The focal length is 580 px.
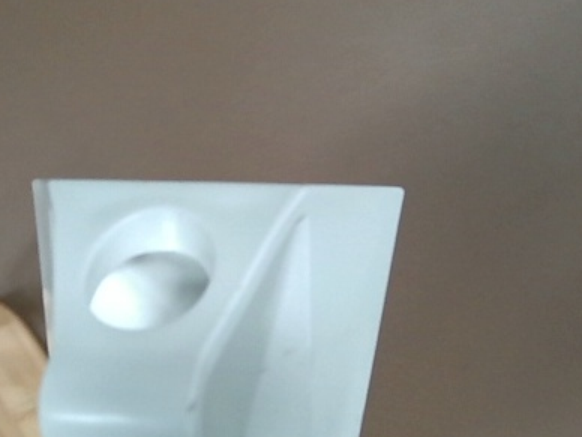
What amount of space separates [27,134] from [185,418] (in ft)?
1.57

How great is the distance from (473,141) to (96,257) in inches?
19.77

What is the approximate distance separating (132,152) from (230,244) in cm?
43.2

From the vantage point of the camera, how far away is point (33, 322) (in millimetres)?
502

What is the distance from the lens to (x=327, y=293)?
12.6 centimetres

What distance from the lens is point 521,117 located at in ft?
1.83

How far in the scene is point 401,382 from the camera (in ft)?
1.80

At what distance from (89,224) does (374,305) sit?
0.217 ft

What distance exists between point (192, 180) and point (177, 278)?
42.4cm

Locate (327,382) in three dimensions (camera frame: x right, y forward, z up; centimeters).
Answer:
(0.8, 13.0, -3.7)

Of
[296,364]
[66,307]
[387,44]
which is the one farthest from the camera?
[387,44]

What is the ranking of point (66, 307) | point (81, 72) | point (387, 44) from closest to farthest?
point (66, 307) < point (81, 72) < point (387, 44)

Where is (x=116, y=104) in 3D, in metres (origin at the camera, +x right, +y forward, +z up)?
(-0.153, 0.508, 0.099)

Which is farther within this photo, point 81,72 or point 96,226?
point 81,72

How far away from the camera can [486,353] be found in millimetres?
560

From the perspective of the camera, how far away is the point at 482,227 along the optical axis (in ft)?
1.83

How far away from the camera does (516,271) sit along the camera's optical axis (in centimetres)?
56.2

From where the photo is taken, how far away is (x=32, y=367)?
49.2 centimetres

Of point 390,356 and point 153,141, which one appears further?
point 390,356

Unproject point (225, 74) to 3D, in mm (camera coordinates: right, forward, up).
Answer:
(-58, 521, 125)

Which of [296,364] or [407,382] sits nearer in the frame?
[296,364]

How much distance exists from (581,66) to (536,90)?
4.7 centimetres

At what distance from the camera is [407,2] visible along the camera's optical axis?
21.34 inches
